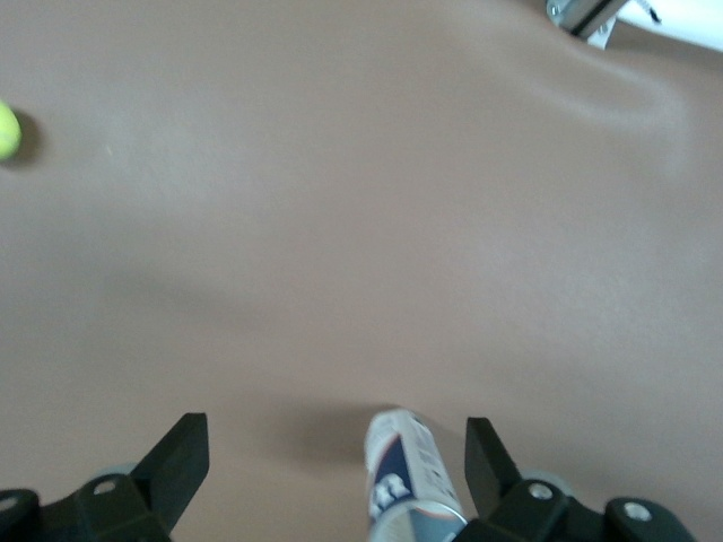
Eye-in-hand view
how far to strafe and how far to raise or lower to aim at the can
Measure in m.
Correction is 0.049 m to the right and 0.130 m down.
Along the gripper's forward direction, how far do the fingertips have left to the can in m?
The can is 0.160 m ahead.
